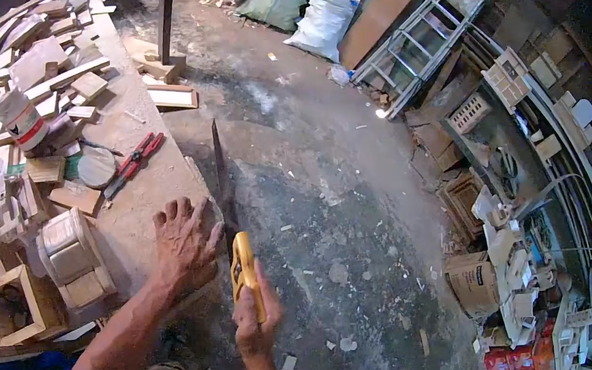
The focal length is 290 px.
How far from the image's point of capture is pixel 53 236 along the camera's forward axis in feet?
1.101

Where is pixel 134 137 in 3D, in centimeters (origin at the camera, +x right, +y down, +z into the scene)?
(-33.3, -10.9, 53.8)

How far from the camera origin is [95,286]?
0.357 m

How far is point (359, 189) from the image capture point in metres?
1.906

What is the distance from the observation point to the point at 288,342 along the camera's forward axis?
1.322 meters

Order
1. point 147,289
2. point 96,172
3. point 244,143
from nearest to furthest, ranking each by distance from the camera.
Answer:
point 147,289, point 96,172, point 244,143

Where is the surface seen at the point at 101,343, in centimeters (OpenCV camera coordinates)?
(-23.1, 19.2, 25.3)

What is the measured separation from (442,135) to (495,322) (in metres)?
1.476

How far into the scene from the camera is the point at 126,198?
1.583ft

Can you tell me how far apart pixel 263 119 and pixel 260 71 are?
457 millimetres

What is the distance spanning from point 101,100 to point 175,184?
286 millimetres

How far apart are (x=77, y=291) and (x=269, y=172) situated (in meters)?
1.398

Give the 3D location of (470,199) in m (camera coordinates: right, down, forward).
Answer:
(1.369, 0.065, 1.955)

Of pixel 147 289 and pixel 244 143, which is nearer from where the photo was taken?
pixel 147 289

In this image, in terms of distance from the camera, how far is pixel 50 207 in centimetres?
39.4

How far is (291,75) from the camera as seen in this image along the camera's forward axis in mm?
2152

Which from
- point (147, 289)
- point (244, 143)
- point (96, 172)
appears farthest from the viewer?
point (244, 143)

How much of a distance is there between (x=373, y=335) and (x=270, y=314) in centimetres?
136.0

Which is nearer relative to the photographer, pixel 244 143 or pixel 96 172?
pixel 96 172

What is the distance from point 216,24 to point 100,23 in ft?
5.797

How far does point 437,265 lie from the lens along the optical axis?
184.8 centimetres

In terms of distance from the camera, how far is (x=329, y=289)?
5.005ft
